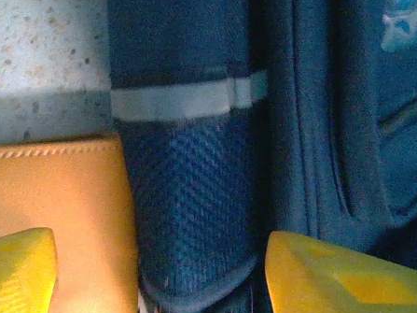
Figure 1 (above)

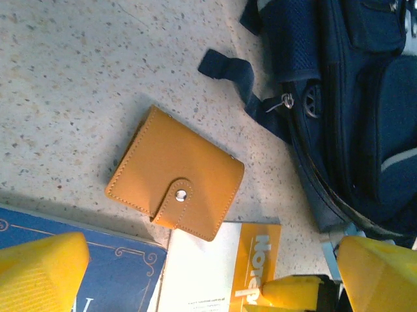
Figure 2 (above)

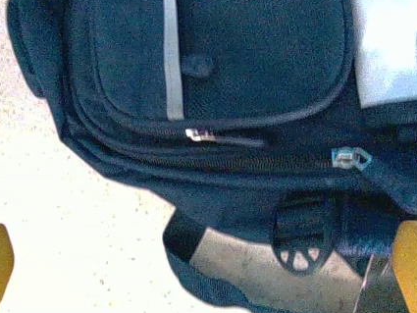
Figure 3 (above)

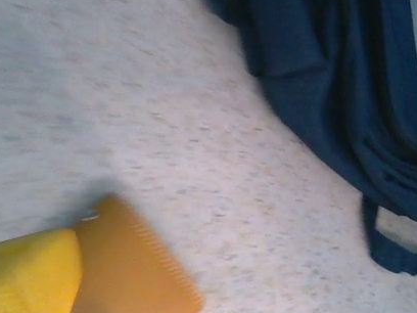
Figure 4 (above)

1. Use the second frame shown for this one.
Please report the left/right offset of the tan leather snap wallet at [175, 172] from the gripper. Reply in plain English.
Something like 3.0 cm to the left.
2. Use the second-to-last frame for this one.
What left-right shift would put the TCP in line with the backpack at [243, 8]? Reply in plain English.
It comes to 2.6 cm to the right.
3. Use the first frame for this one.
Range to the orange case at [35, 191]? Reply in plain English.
About 12.9 cm.
